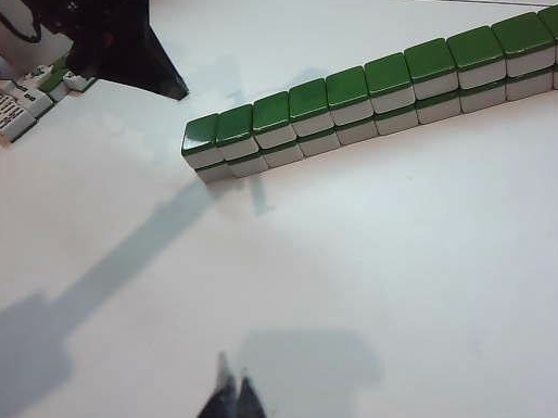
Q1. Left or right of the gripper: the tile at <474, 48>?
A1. right

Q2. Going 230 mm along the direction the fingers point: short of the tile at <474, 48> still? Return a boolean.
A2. true

